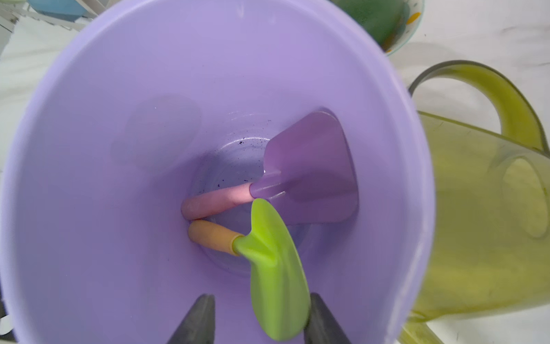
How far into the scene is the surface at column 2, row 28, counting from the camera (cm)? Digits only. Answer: 39.6
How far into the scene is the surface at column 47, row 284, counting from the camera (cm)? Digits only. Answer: 11.6
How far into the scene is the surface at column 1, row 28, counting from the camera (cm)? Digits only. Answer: 39.5
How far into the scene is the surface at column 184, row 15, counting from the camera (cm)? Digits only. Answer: 13.1
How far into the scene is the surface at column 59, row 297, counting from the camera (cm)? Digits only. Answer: 11.8
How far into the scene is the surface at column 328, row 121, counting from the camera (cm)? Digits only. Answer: 14.9
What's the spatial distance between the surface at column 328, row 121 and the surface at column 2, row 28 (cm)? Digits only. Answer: 63.3
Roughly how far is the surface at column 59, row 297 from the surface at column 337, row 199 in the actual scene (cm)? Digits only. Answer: 16.9
